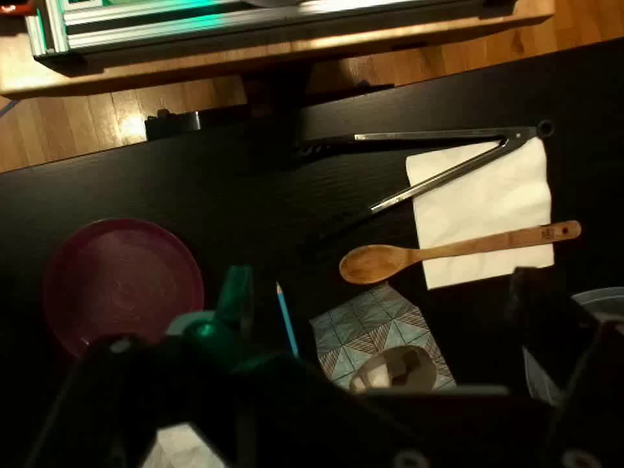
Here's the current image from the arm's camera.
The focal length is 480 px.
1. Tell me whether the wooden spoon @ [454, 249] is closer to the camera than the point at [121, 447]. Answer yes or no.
no
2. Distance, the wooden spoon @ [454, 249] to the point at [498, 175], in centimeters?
about 10.5cm
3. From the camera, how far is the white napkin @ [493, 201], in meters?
about 0.597m
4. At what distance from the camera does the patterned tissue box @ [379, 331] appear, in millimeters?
about 525mm
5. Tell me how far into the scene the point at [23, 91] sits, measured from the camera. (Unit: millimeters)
about 545mm
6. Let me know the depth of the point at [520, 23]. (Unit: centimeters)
about 60.4cm
